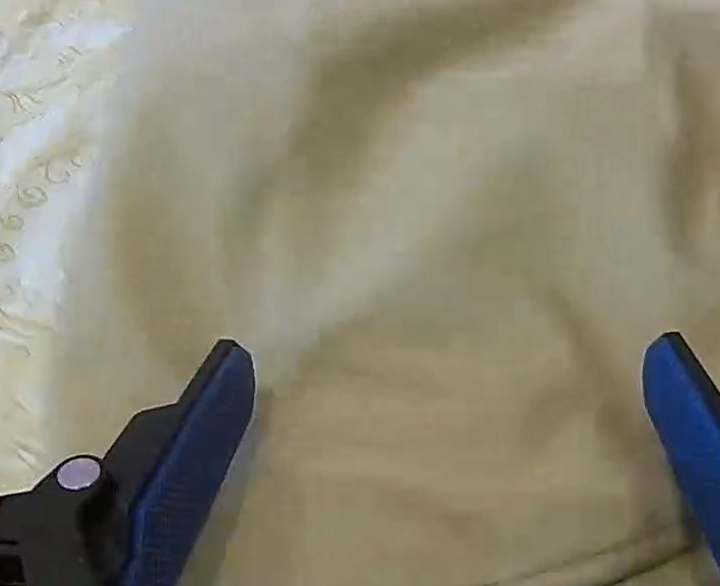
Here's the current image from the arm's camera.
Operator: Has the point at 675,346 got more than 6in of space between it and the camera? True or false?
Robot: False
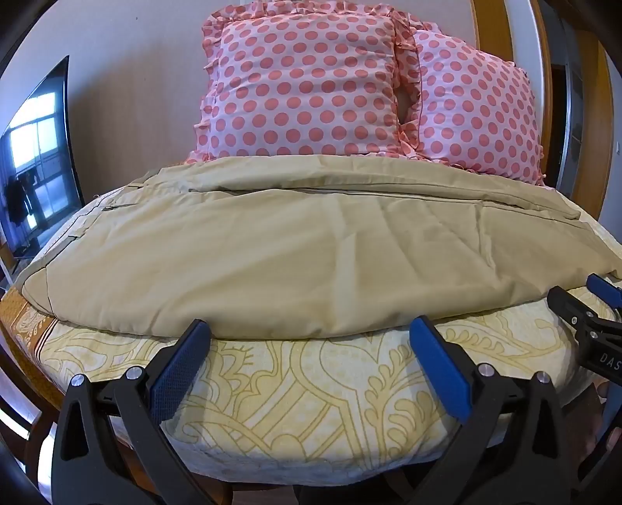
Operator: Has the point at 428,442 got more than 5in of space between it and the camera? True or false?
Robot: False
